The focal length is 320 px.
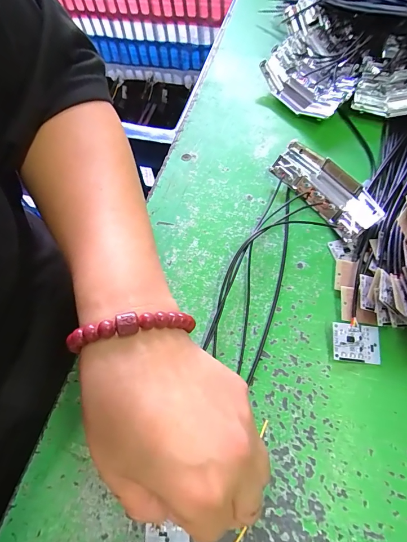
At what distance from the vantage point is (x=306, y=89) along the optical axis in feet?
1.070

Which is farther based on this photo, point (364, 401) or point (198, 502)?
point (364, 401)

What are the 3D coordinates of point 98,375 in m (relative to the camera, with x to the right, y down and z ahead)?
(-0.046, 0.046, 0.142)

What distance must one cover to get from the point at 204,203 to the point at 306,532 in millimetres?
238

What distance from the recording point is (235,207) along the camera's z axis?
0.281 meters

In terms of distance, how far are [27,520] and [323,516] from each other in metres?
0.170

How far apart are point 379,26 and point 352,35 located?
0.094ft

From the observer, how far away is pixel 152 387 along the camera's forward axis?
141mm

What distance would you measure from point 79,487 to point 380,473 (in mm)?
178

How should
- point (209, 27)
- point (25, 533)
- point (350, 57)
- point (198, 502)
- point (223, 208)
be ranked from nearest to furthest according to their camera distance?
point (198, 502) → point (25, 533) → point (223, 208) → point (350, 57) → point (209, 27)

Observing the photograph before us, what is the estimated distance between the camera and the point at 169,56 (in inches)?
35.59

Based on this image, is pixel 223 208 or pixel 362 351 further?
pixel 223 208

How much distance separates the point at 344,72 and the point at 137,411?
35.1 cm

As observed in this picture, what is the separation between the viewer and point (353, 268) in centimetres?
24.3

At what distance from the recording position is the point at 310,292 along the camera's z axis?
24.1cm

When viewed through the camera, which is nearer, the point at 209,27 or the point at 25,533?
the point at 25,533

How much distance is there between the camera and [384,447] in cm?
19.4

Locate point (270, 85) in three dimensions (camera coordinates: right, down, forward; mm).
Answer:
(71, -198, 343)

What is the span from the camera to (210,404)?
150 mm

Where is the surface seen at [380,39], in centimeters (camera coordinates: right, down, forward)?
(16.9, -22.1, 30.6)

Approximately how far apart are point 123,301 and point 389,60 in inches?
13.35

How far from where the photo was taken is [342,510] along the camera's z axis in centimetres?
18.1

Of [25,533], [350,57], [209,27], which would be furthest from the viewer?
[209,27]
